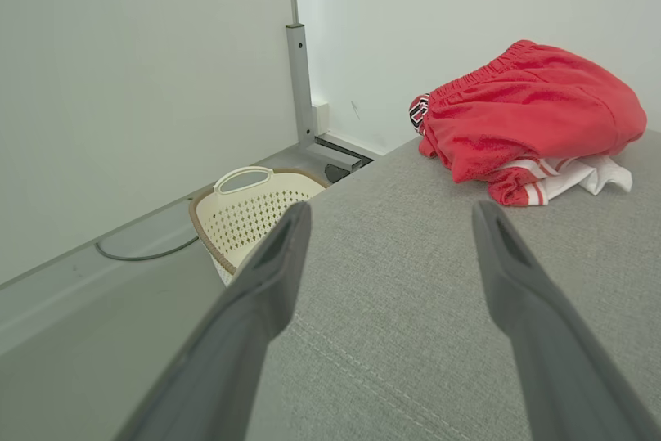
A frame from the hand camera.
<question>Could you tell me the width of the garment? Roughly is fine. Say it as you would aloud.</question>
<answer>twenty-one centimetres</answer>
